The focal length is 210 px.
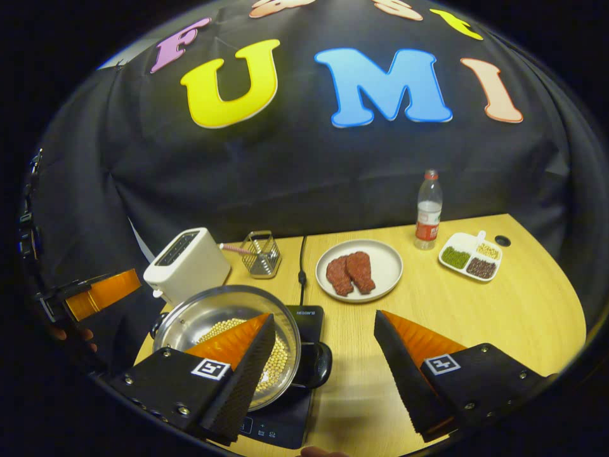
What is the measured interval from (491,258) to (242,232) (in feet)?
2.407

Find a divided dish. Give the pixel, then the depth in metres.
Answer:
(471, 254), 0.373 metres

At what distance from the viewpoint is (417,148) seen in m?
0.450

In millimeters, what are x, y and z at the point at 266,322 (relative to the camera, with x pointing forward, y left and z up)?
(134, 29, -78)

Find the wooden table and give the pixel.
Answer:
(484, 317)

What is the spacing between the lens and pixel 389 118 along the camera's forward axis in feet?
1.384

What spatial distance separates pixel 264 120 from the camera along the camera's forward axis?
46.9cm

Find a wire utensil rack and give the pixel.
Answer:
(261, 254)

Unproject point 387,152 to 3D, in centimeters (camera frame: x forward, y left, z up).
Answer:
(47.5, -21.8, 23.4)

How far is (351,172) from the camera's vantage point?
0.527 metres

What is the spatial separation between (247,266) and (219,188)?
27.8cm

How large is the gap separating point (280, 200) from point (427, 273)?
459mm

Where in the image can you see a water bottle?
(427, 209)

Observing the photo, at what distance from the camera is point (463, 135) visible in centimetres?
38.5

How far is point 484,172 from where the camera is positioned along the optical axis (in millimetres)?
416

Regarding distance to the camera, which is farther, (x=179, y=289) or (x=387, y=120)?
(x=387, y=120)

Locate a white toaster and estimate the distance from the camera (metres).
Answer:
[184,263], 0.376 metres

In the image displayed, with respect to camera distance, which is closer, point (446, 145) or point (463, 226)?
point (446, 145)

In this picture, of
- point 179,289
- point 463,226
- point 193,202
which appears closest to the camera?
point 179,289

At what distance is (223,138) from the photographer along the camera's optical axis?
491 millimetres

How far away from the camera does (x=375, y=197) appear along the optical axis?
0.557m

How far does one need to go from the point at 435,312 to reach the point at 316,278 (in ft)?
0.894

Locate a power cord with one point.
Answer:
(301, 273)
